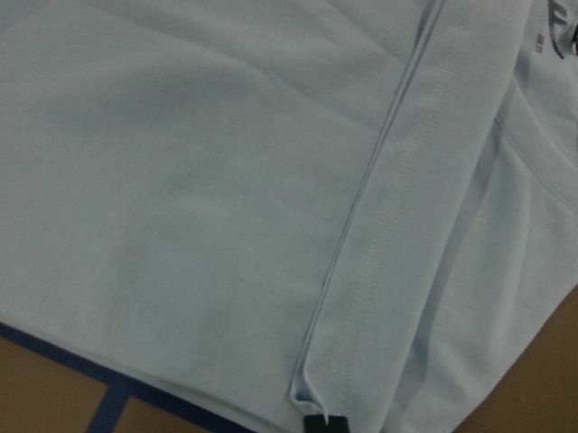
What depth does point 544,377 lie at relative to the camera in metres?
0.191

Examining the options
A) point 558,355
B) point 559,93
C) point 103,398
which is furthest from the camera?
point 559,93

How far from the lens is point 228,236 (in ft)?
0.615

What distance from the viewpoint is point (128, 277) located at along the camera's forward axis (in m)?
0.180

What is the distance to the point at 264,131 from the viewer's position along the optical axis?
0.197m

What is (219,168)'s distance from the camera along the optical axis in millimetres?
192

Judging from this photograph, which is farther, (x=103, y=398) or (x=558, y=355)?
(x=558, y=355)

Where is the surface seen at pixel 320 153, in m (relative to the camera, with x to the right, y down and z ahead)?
(0.014, -0.029, 0.198)

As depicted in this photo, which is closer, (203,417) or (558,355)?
(203,417)

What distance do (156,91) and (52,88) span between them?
46 mm

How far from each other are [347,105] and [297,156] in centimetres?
3.6

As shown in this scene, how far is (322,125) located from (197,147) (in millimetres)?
60

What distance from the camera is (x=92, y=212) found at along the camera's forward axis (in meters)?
0.183

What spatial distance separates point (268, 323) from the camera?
18.3cm

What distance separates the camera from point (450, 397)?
0.182 metres

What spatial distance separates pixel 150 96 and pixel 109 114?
20 millimetres

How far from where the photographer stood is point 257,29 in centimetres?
20.6

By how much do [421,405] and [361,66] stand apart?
0.160m

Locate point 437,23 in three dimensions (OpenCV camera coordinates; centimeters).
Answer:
(7.6, -9.9, 21.5)

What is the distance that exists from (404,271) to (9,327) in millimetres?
169

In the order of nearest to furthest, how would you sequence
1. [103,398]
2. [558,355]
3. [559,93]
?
[103,398] → [558,355] → [559,93]

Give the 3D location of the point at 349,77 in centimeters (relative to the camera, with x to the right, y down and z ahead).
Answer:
(2.9, -6.8, 20.6)

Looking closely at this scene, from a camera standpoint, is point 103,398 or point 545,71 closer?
point 103,398
